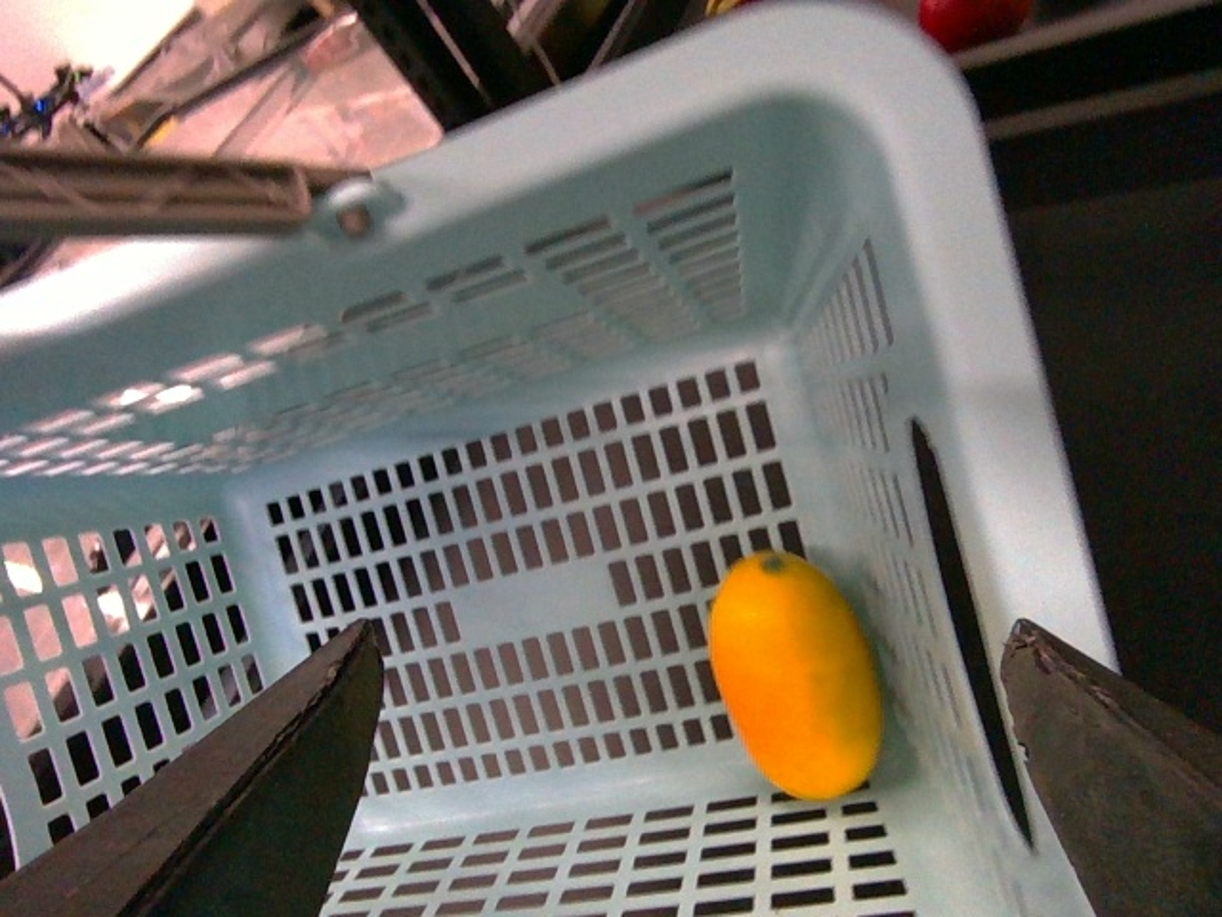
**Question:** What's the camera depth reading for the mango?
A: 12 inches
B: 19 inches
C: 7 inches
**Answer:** A

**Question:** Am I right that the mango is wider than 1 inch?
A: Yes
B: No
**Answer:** A

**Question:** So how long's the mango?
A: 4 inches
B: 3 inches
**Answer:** A

